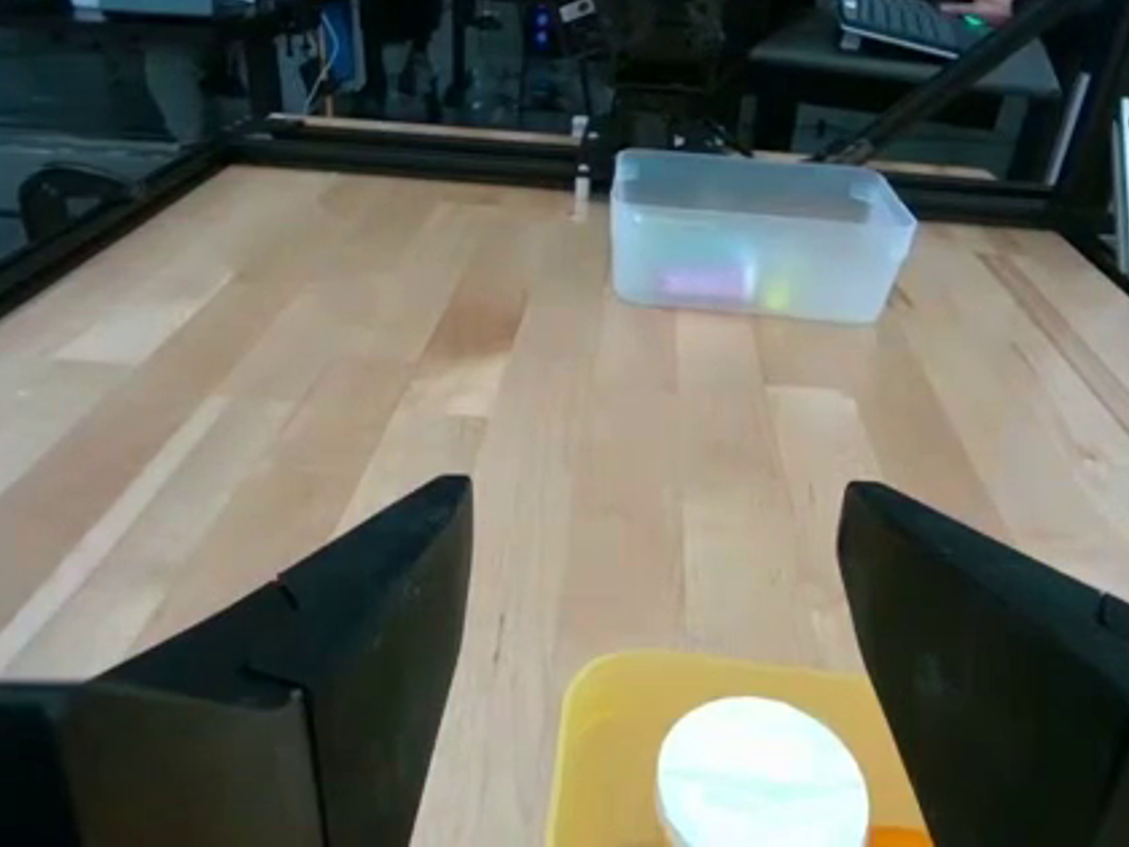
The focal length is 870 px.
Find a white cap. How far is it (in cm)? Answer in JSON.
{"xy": [764, 783], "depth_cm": 19.2}
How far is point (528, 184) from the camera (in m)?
0.760
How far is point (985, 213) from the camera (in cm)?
74.3
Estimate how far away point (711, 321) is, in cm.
54.7
